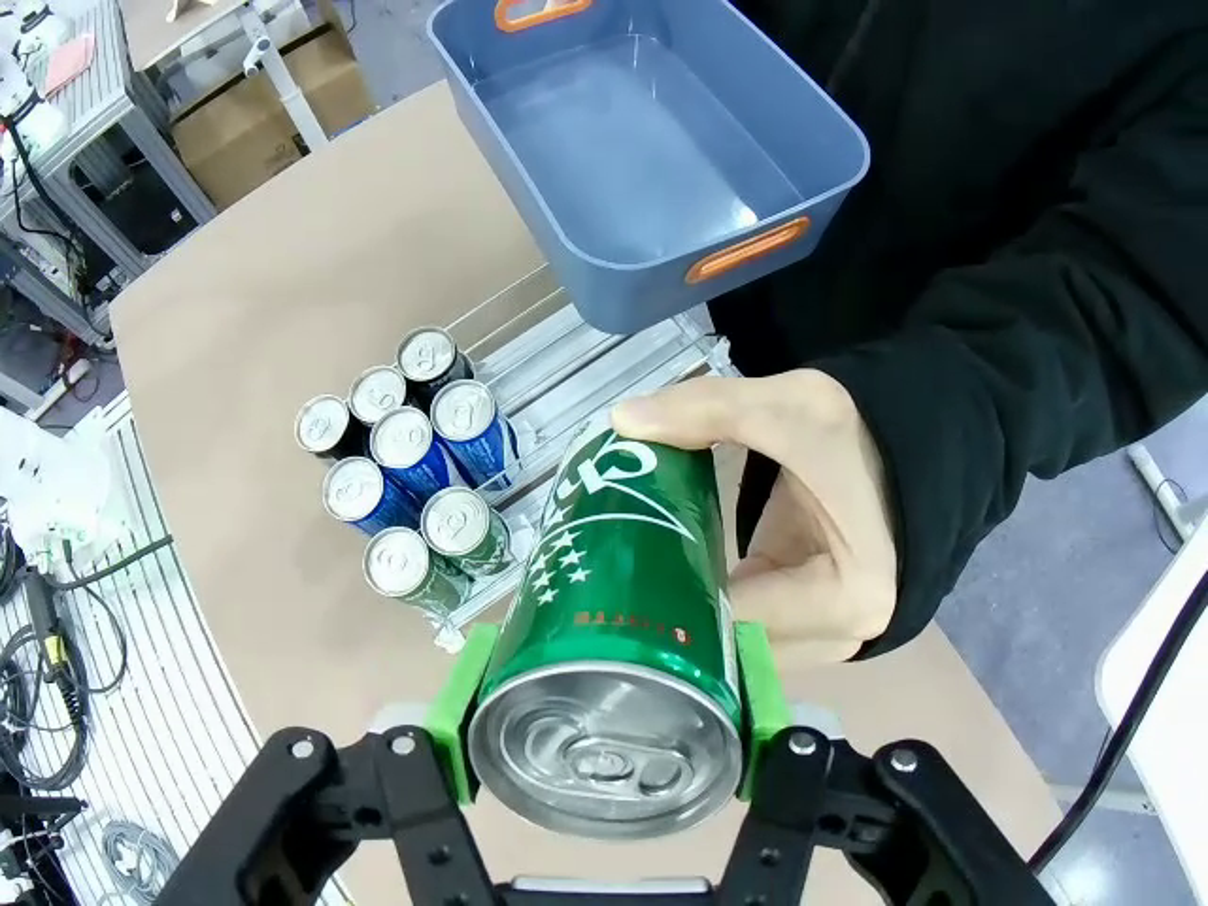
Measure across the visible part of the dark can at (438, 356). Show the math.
Physical size: about 4.9 cm
Edge pixels: (408, 379), (455, 344)
Size in the image = sqrt((455 - 408)^2 + (379 - 344)^2) = 59 px
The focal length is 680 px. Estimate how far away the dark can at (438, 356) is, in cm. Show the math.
Depth = focal length * physical size / size in the image = 680 * 4.9 / 59 = 56.5 cm
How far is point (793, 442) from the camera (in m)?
0.22
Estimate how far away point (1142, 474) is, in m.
1.48
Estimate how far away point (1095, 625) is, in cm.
138.7
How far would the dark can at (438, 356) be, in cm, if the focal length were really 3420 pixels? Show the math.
Depth = focal length * physical size / size in the image = 3420 * 4.9 / 59 = 284.0 cm
